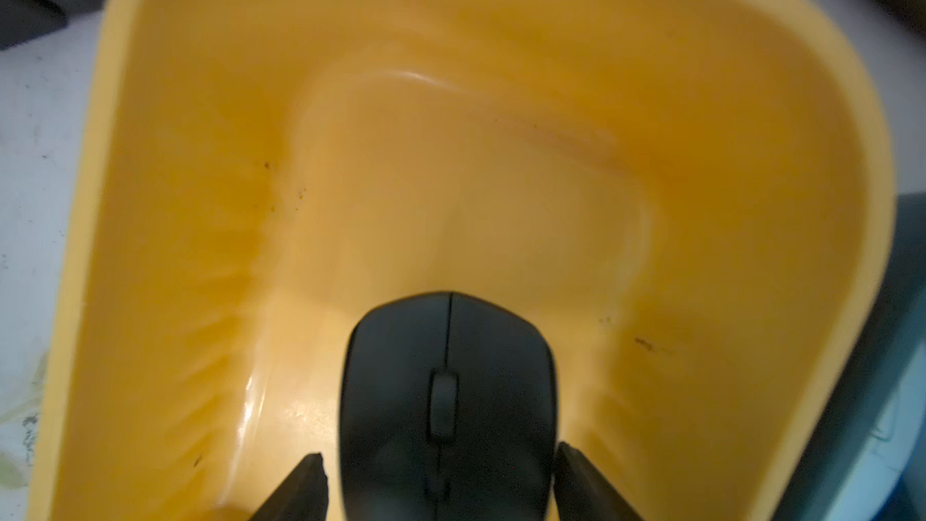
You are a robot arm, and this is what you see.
**Along the gripper's pointing direction, how far is the fingertip plane from the yellow plastic bin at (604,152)? I need it in centimeters. A rough figure will do.**
7 centimetres.

**How far to the left or right of where the gripper is pointing is the yellow plastic bin? I need it in centimeters. A rough figure will do.**
6 centimetres to the right.

**My camera shows the yellow plastic bin; should I move up or down in this frame to point straight at it?**
Up.

**Work out how far the gripper fingertips are from the black mouse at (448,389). I need it in centimeters. A rough figure will do.**
3 centimetres.

